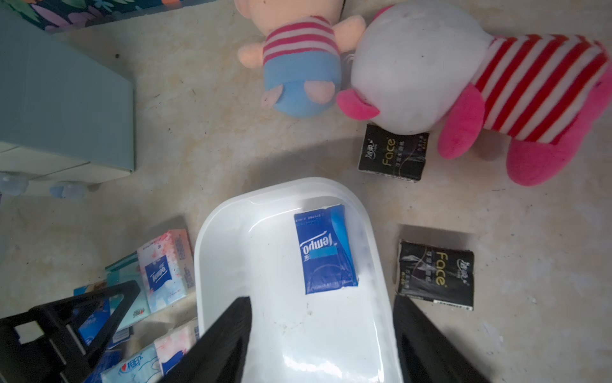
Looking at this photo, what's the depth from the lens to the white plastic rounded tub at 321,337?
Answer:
224 mm, roughly.
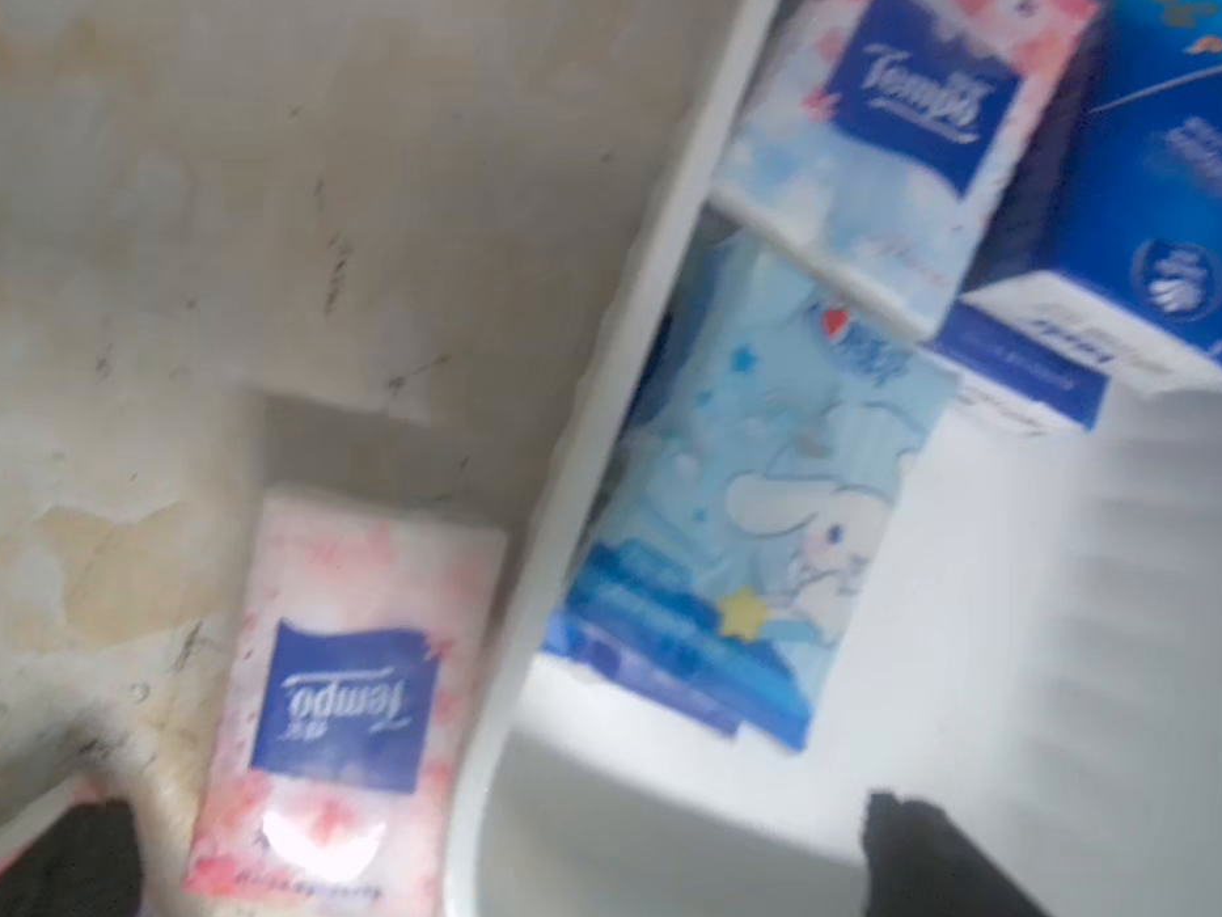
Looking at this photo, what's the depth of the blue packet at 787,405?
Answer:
155 mm, roughly.
